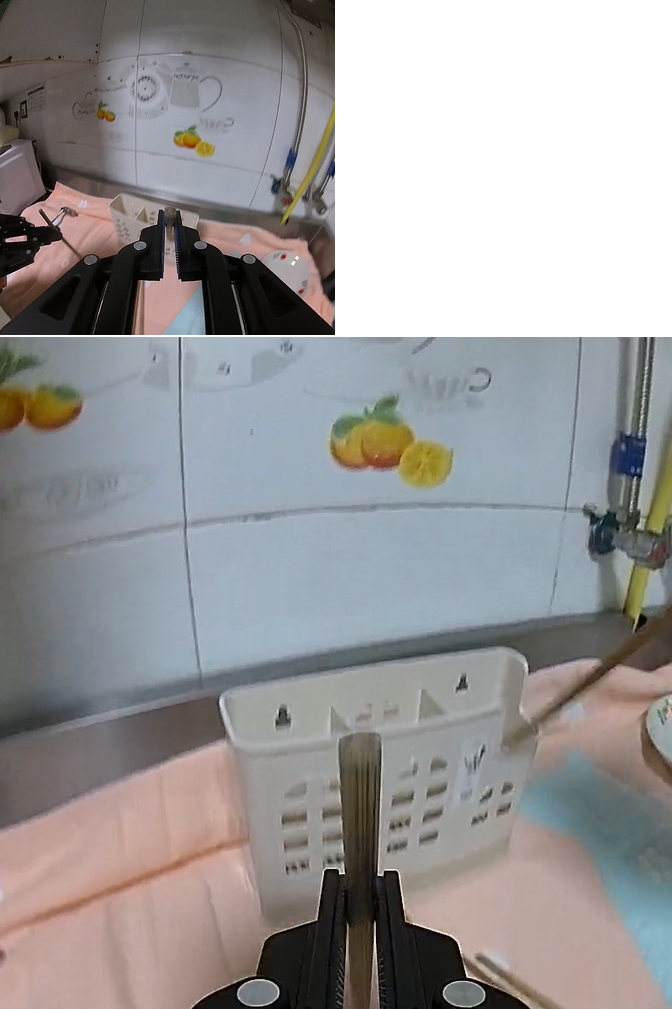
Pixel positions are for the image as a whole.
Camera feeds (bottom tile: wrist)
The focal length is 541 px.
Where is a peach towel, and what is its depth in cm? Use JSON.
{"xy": [112, 886], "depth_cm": 33.6}
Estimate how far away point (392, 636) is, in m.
0.425
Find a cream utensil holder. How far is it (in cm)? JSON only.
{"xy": [428, 799], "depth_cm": 30.8}
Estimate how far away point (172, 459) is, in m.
0.280
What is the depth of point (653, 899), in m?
0.350
